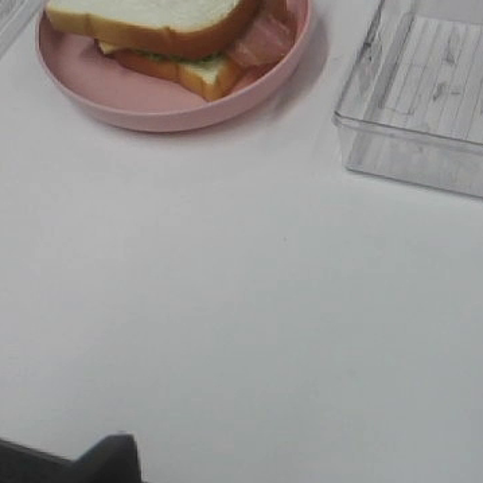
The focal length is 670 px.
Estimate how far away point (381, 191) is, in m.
0.443
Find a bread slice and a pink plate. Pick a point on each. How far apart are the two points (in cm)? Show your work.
Bread slice: pixel (193, 30), depth ≈ 45.7 cm
Pink plate: pixel (121, 97), depth ≈ 48.4 cm
Offset across the image ≈ 6.7 cm
Depth offset = 48.4 - 45.7 = 2.7 cm
Total distance = √(offset across the image² + depth offset²) = √(6.7² + 2.7²) = 7.2 cm
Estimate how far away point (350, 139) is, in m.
0.432
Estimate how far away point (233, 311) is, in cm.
39.8
